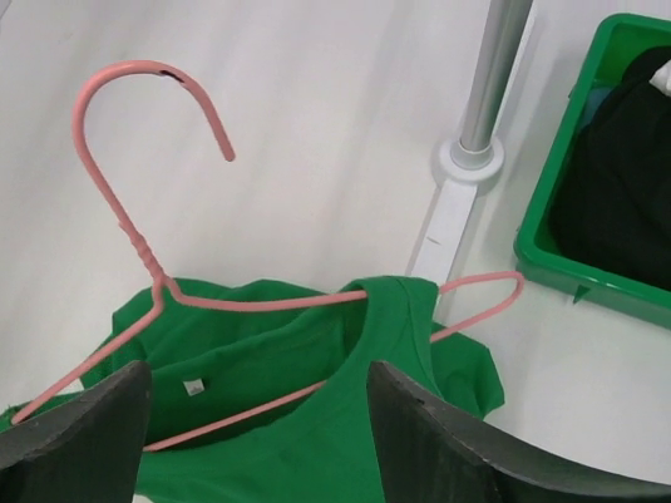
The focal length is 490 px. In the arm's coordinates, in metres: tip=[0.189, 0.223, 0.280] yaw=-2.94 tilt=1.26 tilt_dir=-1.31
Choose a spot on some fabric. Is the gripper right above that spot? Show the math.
Fabric: at (230, 463)
Where the gripper would land: (321, 453)
Offset right in the picture: about -0.053 m
Offset up in the picture: about -0.014 m
Picture right, in the arm's axes = (cos(yaw), sin(yaw)) = (cos(-2.94), sin(-2.94)) = (-0.980, -0.200)
Picture up, in the arm's axes = (-sin(yaw), cos(yaw)) = (0.200, -0.980)
Move = offset right * picture right + offset up * picture up = -0.053 * (-0.980, -0.200) + (-0.014) * (0.200, -0.980) = (0.049, 0.024) m
Goal = tip + move = (0.189, 0.223) + (0.049, 0.024) = (0.238, 0.247) m
Distance to move = sqrt(0.049^2 + 0.024^2) = 0.055 m
Lined up (within 0.02 m)? 0.055 >= 0.02, so no
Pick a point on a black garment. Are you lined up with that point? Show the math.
Black garment: at (612, 207)
Where the gripper would land: (321, 453)
Offset right in the picture: about 0.219 m
Offset up in the picture: about 0.158 m
Picture right, in the arm's axes = (cos(yaw), sin(yaw)) = (cos(-2.94), sin(-2.94)) = (-0.980, -0.200)
Picture up, in the arm's axes = (-sin(yaw), cos(yaw)) = (0.200, -0.980)
Move = offset right * picture right + offset up * picture up = 0.219 * (-0.980, -0.200) + 0.158 * (0.200, -0.980) = (-0.183, -0.199) m
Goal = tip + move = (0.189, 0.223) + (-0.183, -0.199) = (0.006, 0.024) m
Distance to move = sqrt((-0.183)^2 + (-0.199)^2) = 0.270 m
Lined up (within 0.02 m)? 0.270 >= 0.02, so no
